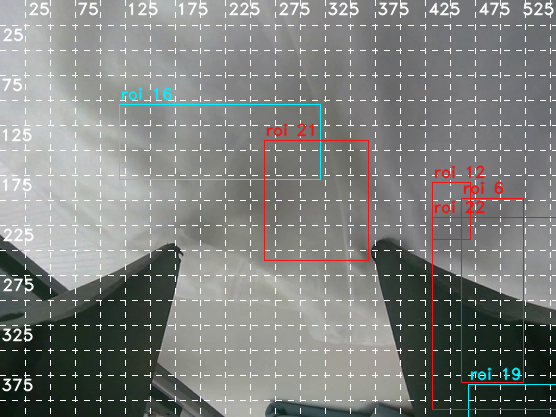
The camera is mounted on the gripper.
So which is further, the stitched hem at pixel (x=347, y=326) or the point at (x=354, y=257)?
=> the stitched hem at pixel (x=347, y=326)
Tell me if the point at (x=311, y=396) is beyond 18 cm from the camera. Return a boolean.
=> true
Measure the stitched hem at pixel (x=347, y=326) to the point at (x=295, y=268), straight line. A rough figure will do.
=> 5 cm
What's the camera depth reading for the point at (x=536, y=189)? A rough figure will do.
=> 12 cm
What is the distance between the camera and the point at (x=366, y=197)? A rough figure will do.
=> 13 cm
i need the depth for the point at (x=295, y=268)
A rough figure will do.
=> 17 cm
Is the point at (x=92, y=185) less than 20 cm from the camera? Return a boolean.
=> true
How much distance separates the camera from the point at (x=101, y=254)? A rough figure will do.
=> 21 cm
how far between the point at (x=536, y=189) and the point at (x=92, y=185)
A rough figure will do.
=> 19 cm
